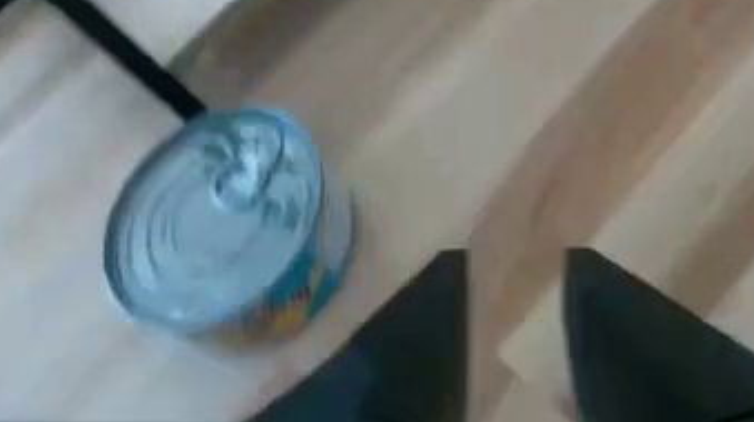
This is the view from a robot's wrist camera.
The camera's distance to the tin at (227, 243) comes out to 24.5 cm.
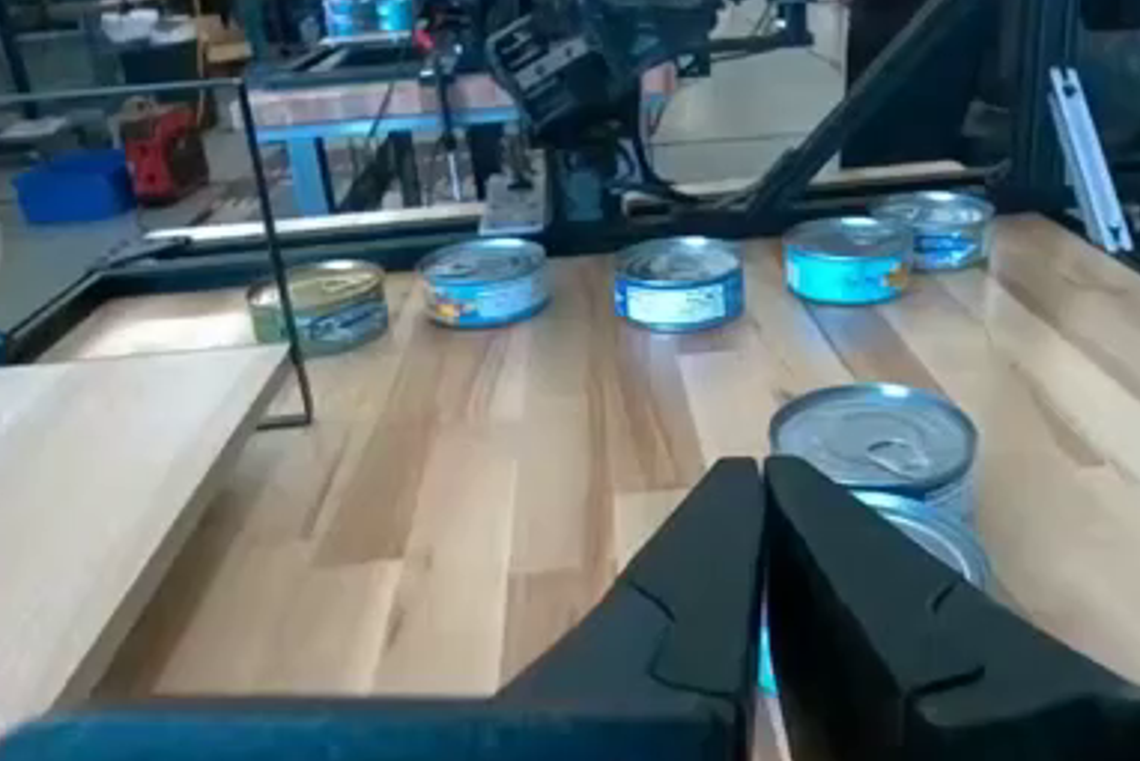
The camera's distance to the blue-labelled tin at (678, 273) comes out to 61.7 cm.
